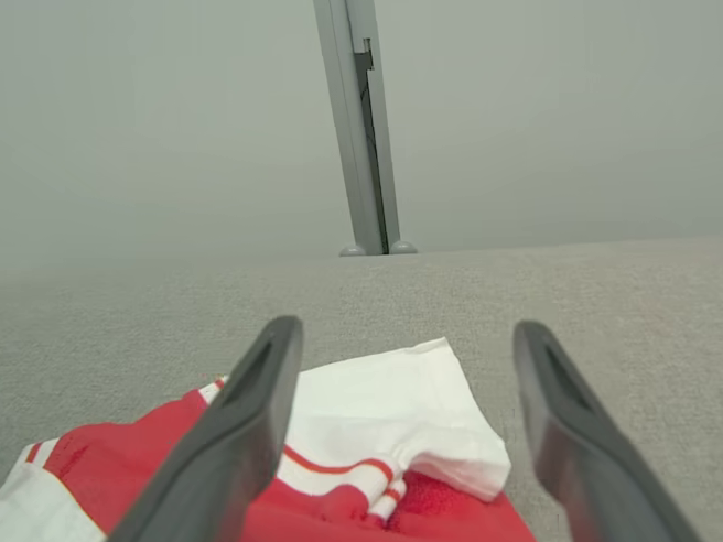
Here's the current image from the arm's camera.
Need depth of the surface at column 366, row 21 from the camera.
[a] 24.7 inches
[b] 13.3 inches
a
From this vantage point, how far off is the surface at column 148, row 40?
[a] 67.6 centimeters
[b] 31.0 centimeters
a
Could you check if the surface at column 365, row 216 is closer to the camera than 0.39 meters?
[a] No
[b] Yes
a
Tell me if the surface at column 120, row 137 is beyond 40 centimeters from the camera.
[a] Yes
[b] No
a
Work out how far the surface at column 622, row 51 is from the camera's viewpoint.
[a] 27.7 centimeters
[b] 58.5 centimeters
b
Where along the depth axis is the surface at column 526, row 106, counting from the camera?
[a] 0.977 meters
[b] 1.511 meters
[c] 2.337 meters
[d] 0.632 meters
d
